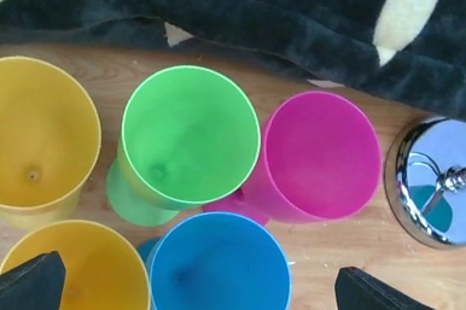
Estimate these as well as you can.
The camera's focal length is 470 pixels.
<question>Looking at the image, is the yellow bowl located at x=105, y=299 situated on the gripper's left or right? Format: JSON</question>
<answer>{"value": "left"}</answer>
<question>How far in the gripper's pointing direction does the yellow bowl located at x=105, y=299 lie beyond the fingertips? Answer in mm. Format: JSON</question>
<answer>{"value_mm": 73}</answer>
